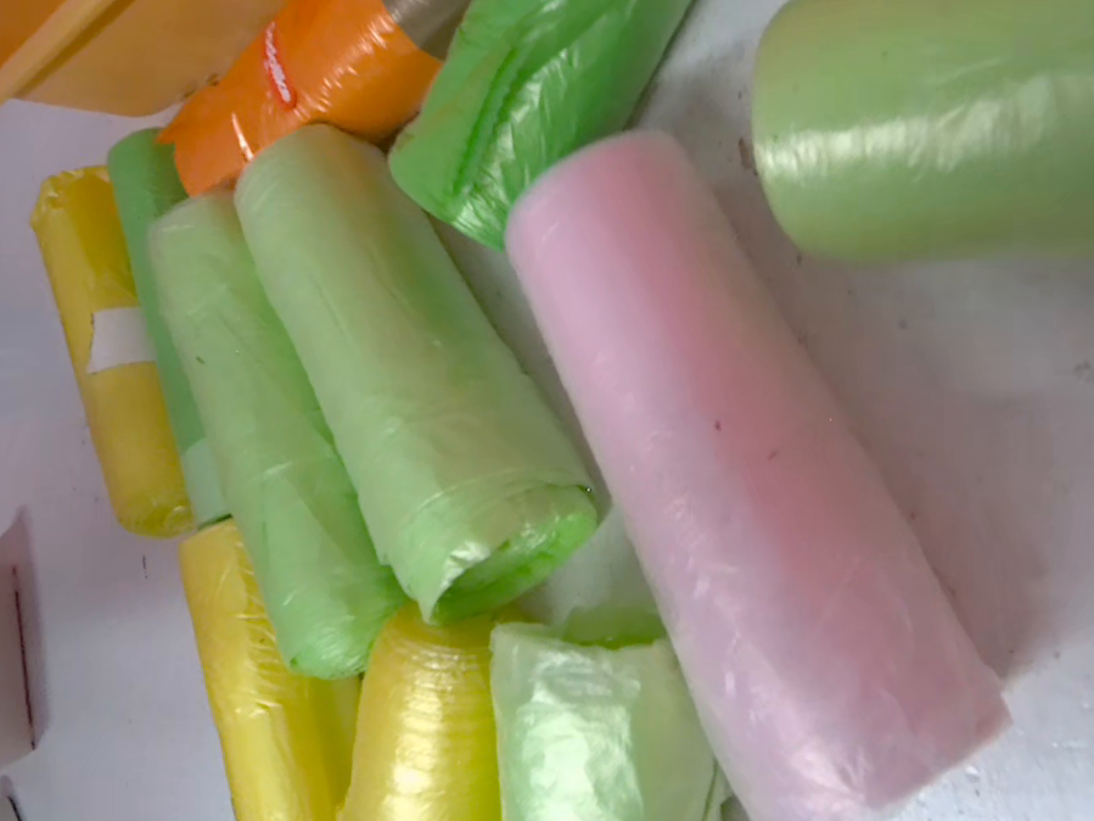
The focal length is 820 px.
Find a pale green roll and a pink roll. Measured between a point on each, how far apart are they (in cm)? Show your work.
Pale green roll: at (609, 774), depth ≈ 17.1 cm
Pink roll: at (843, 682), depth ≈ 13.9 cm
Difference across the image ≈ 5.0 cm
Depth difference = 17.1 - 13.9 = 3.2 cm
Total distance = √(difference across the image² + depth difference²) = √(5.0² + 3.2²) = 5.9 cm
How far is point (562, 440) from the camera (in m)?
0.215
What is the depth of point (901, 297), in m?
0.177
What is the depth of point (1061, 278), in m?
0.158
